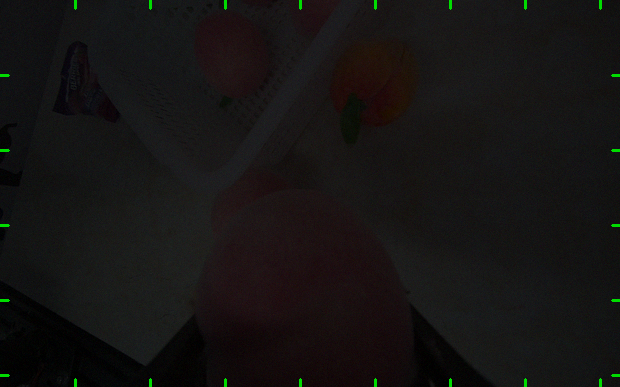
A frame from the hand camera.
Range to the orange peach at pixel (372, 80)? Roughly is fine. ~17 cm.
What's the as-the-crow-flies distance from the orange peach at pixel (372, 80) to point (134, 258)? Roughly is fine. ~37 cm.
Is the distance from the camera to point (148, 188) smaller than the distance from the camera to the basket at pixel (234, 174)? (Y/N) N.
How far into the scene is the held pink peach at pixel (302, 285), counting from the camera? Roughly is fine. ~6 cm.
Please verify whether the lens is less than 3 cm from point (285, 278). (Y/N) N.
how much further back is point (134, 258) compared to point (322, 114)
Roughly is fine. ~7 cm.
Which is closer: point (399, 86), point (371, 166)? Point (399, 86).
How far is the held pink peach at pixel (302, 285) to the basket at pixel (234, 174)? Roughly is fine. ~10 cm.
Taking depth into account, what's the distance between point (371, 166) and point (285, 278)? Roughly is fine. ~18 cm.
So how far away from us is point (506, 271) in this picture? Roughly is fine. ~17 cm.
